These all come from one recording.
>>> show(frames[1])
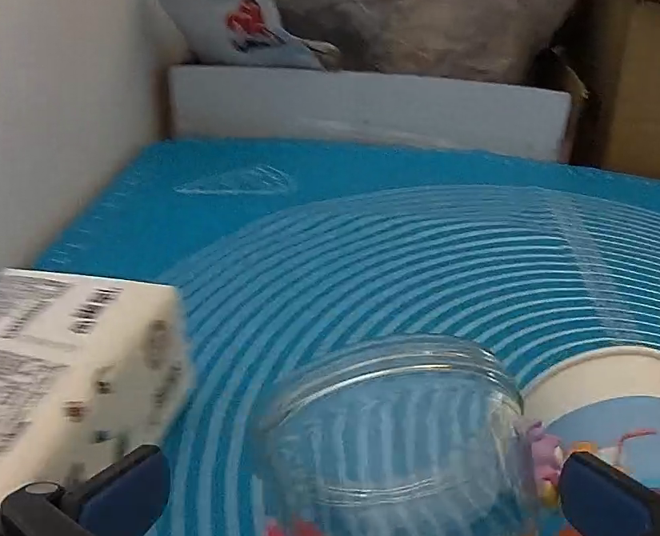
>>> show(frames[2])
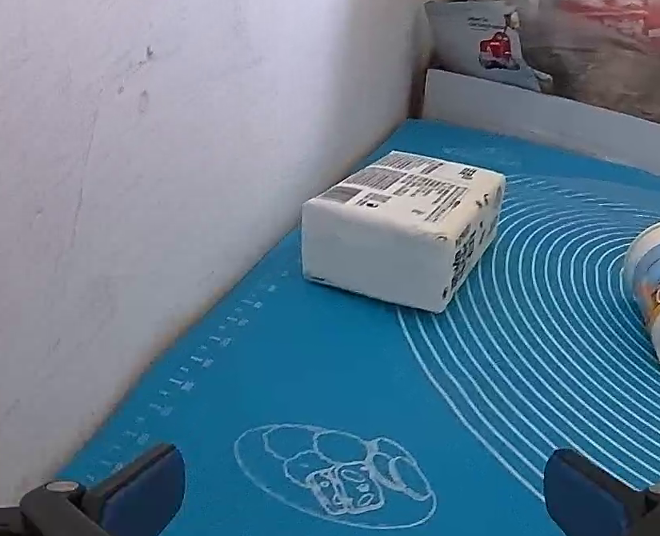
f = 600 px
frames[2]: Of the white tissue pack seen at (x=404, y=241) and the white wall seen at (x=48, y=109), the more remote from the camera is the white tissue pack.
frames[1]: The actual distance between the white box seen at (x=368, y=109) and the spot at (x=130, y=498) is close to 0.45 metres.
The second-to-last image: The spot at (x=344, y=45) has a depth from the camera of 0.53 metres.
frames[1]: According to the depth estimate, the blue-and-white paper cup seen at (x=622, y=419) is 0.15 metres from the camera.
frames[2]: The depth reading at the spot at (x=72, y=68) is 0.19 metres.
